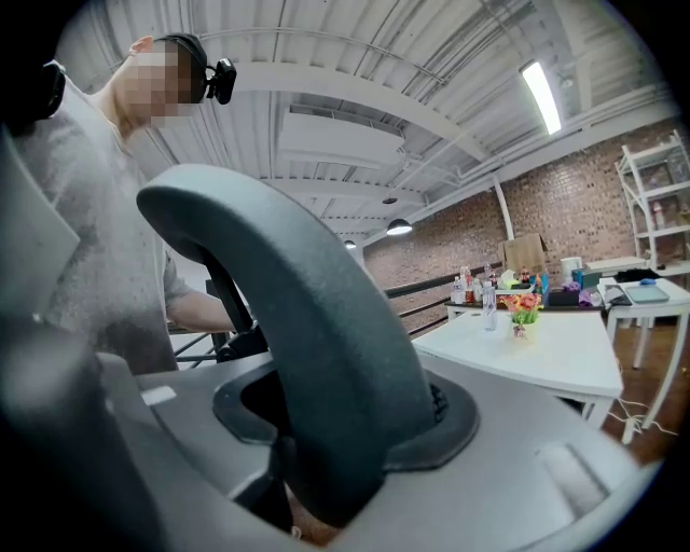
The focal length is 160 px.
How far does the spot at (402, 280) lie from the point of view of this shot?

5.11 m

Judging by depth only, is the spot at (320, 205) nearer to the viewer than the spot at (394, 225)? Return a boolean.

false

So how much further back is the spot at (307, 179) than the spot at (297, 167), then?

0.37 m

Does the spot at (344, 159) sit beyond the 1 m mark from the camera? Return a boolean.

true

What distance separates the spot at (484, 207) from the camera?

2.52 m

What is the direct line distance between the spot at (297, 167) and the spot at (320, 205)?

1.56 m

